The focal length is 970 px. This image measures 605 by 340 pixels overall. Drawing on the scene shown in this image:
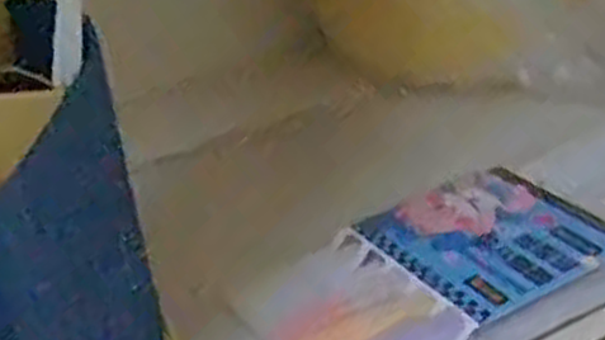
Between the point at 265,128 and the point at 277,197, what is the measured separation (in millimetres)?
50

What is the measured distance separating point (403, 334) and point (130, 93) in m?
0.35

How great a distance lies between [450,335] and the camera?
0.38 m

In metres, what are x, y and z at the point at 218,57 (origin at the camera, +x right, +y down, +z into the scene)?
(-0.056, -0.075, 0.656)

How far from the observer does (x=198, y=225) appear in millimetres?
698

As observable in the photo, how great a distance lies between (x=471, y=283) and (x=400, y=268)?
0.03 meters

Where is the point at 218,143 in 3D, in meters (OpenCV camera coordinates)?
(-0.057, -0.018, 0.678)

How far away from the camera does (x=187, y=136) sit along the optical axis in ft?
2.25

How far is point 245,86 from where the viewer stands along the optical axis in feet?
2.15

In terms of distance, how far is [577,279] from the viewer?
39.7 centimetres

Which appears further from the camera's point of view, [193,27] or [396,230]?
[193,27]

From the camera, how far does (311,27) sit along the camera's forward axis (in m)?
0.61

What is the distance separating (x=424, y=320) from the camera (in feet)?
1.28

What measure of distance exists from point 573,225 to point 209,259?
333mm

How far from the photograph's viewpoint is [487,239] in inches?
17.04

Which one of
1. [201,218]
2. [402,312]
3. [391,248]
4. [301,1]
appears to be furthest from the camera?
[201,218]

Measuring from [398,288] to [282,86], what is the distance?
262 mm

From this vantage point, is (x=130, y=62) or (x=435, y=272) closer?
(x=435, y=272)

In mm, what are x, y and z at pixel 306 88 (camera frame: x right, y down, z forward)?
(3, -53, 635)

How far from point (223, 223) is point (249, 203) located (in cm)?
2.4

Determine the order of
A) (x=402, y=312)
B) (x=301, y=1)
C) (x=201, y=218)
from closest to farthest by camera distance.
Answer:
(x=402, y=312) → (x=301, y=1) → (x=201, y=218)

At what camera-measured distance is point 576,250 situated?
0.41m

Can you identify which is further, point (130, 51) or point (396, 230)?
point (130, 51)
